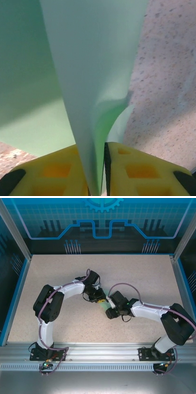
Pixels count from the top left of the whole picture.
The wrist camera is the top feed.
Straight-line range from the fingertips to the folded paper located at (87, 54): 5.3 centimetres.
